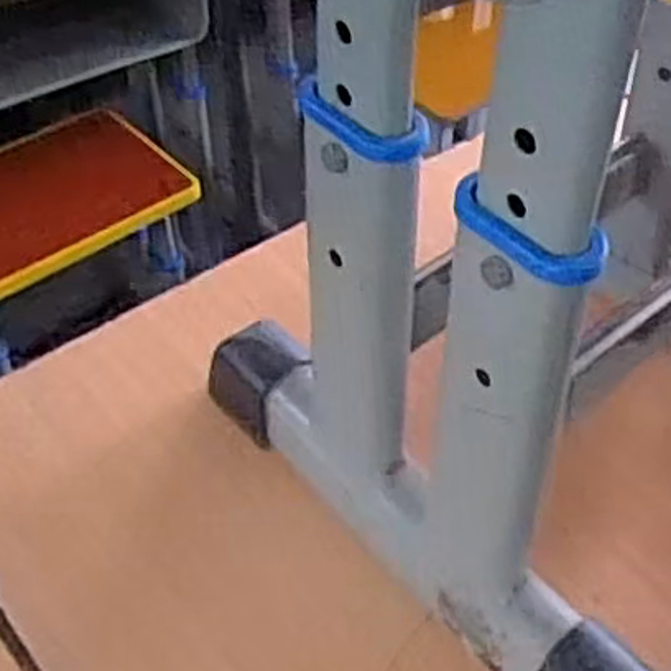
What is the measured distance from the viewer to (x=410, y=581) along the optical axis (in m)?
0.569

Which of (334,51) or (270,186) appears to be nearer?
(334,51)

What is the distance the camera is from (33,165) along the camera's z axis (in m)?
1.300

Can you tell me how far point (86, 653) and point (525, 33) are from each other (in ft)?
1.330

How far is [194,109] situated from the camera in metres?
1.459

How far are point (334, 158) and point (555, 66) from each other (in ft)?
0.444

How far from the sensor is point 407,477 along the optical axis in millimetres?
557

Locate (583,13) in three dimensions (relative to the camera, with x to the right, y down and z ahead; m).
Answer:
(0.074, -0.097, 0.289)

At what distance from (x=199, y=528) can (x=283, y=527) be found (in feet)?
0.153

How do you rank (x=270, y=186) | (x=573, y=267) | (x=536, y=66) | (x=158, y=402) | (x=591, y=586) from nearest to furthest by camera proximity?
(x=536, y=66) → (x=573, y=267) → (x=591, y=586) → (x=158, y=402) → (x=270, y=186)

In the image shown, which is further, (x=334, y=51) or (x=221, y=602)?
(x=221, y=602)

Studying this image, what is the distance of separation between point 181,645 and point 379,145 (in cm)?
30.0

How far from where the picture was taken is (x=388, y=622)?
0.565 meters

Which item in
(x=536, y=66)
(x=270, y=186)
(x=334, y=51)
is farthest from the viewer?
(x=270, y=186)

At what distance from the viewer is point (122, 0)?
117.4 cm

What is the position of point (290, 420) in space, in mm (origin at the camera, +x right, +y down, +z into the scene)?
(-24, 48, 611)

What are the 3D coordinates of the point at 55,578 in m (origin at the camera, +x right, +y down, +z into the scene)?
(-0.146, 0.126, 0.588)

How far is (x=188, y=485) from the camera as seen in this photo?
0.624 m

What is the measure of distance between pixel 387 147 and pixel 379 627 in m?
0.282

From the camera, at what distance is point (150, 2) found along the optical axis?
1185 mm

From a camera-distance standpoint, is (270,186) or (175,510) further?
(270,186)

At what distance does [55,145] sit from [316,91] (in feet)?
3.173

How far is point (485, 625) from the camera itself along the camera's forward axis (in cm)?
51.8
